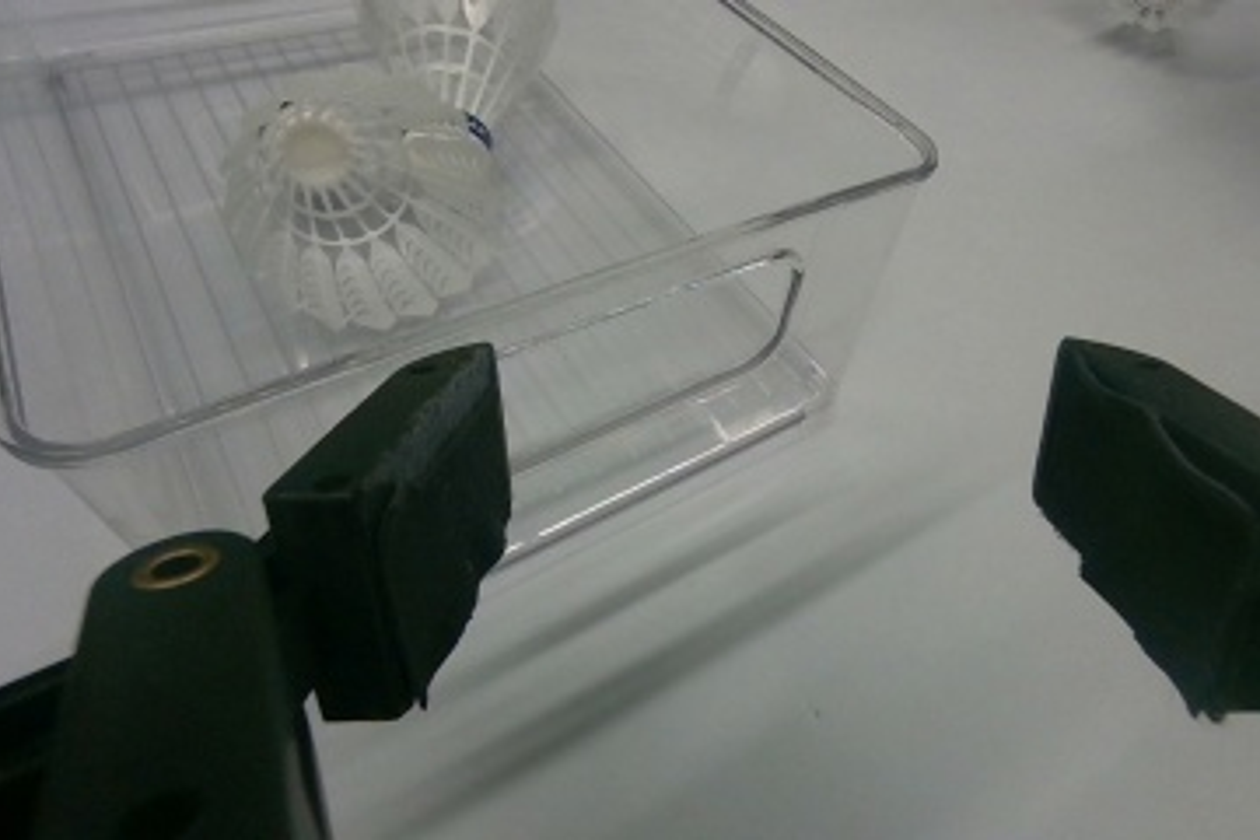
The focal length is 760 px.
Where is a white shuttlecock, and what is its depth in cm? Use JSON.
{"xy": [362, 176], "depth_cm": 21.5}
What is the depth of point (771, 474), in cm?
19.5
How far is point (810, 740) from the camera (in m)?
0.154
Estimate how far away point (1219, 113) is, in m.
0.365
